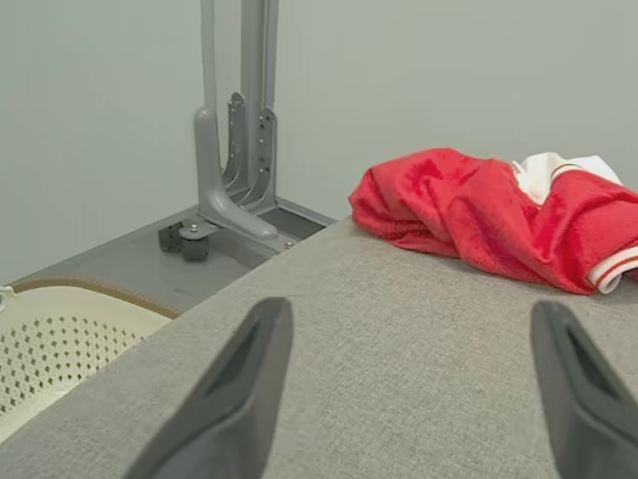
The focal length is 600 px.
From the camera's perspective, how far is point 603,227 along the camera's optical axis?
1.216 feet

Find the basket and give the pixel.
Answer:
[17,355]

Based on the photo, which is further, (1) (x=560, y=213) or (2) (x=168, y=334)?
(1) (x=560, y=213)

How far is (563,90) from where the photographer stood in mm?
762

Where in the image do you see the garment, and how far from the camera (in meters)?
[520, 221], 0.380 meters

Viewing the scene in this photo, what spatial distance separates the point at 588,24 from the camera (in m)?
0.719

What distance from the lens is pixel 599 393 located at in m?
0.074

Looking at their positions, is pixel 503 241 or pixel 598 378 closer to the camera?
pixel 598 378

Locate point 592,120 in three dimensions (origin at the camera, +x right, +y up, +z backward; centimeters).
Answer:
(35.9, 15.8, -75.2)

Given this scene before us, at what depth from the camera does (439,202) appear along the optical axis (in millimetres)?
402

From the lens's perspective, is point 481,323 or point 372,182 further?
point 372,182

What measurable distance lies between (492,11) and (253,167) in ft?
1.556

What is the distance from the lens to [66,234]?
0.849 meters

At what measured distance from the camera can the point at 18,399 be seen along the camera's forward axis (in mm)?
737

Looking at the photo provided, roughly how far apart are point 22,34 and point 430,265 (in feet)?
1.882

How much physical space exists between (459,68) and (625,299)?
548 millimetres

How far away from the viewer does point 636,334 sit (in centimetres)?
33.2

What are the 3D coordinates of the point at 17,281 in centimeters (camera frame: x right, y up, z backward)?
(-38.8, -5.6, -81.1)

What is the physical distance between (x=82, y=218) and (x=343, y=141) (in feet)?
1.368
